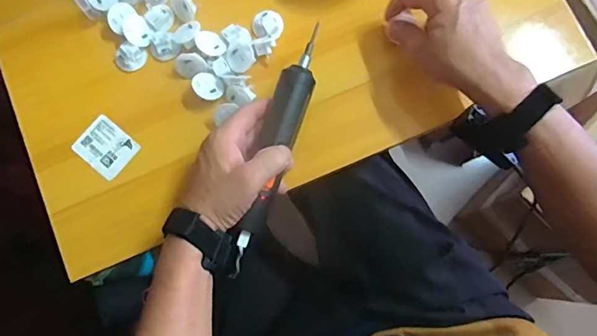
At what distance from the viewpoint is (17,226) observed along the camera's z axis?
2.116 feet

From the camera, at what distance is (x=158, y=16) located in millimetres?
514

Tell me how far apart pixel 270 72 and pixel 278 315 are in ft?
0.977

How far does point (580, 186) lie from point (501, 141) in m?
0.076

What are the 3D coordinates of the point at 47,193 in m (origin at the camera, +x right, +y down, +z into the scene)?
(-0.262, 0.027, 0.488)

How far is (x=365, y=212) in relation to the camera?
0.536 metres

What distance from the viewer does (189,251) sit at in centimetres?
40.2

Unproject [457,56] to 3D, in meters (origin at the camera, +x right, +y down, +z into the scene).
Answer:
(0.141, -0.098, 0.418)

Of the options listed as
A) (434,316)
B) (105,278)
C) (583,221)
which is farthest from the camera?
(105,278)

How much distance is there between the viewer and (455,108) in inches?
19.57

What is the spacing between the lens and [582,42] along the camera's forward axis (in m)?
0.519

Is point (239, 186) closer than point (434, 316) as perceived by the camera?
Yes

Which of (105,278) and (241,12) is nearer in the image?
(241,12)

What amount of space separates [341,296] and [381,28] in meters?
0.307

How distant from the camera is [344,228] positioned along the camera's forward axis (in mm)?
545

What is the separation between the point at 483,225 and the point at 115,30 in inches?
26.08

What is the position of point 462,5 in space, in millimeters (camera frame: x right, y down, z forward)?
(148, -146, 430)

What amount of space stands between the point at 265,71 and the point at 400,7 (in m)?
0.155

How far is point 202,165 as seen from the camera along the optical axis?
16.60 inches

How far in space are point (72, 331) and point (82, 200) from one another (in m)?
0.258

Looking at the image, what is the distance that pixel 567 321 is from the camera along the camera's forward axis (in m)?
0.859

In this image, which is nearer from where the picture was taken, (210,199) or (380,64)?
(210,199)

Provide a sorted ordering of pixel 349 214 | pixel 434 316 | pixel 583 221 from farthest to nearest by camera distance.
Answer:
pixel 349 214
pixel 434 316
pixel 583 221
